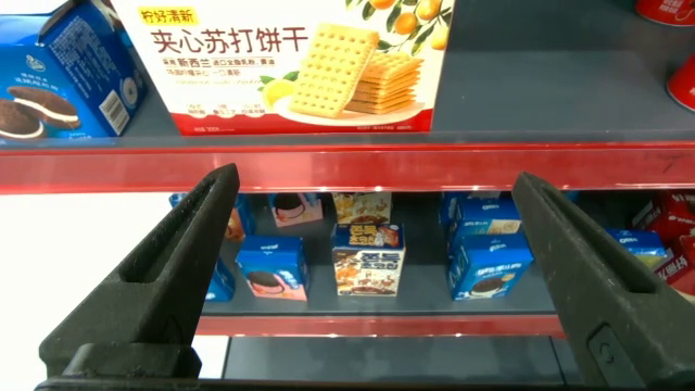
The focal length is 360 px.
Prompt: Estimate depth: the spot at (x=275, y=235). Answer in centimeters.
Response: Roughly 70.5 centimeters.

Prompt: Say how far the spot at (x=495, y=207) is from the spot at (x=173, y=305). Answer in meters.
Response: Roughly 0.574 meters.

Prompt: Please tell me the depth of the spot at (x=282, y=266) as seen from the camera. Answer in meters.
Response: Roughly 0.550 meters.

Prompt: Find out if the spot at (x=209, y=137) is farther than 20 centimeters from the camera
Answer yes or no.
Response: Yes.

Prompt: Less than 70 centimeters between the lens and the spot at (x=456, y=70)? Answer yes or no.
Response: Yes.

